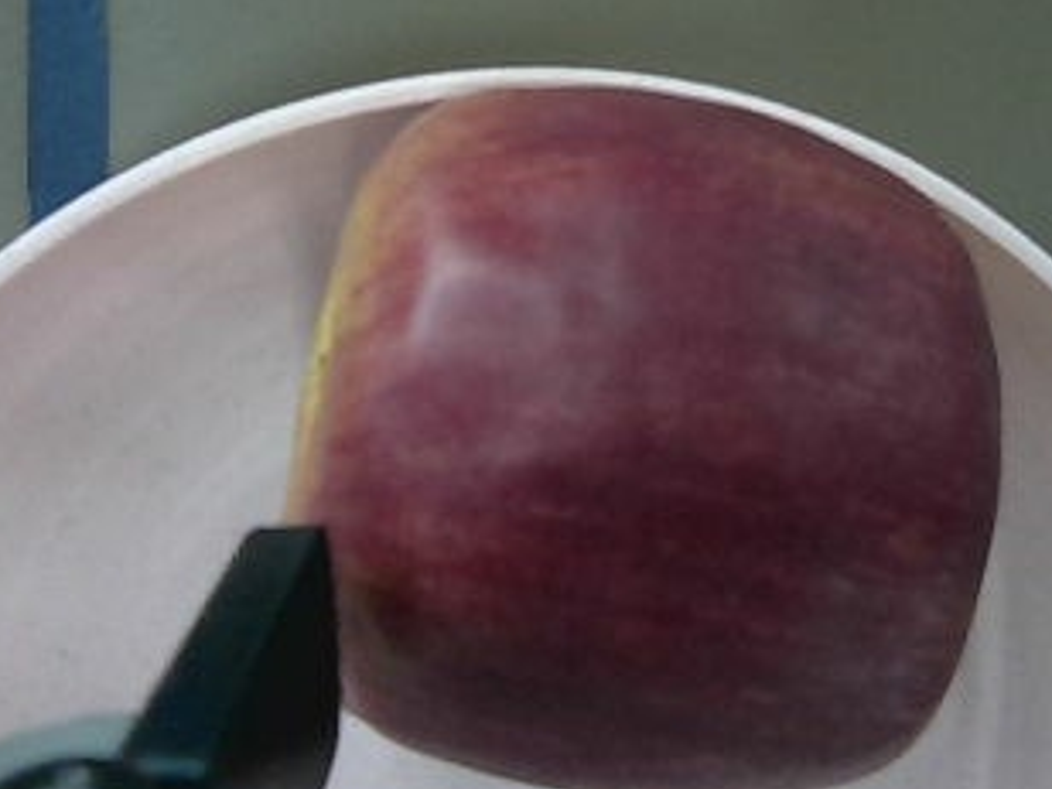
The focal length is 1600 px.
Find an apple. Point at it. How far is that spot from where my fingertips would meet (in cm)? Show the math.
Where the fingertips would meet: at (812, 565), depth ≈ 15.9 cm
Apple: at (650, 449), depth ≈ 15.1 cm
Ahead = object depth - fingertip depth = 15.1 - 15.9 = -0.8 cm
Right of the fingertips ≈ -1.6 cm
Down from the fingertips ≈ -1.3 cm
Straight-line distance = √(ahead² + right² + down²) = √((-0.8)² + (-1.6)² + (-1.3)²) = 2.2 cm
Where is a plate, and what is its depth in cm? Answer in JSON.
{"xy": [11, 517], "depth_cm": 19.3}
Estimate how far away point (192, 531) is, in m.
0.204
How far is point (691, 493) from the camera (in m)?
0.151
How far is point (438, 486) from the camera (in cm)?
15.0
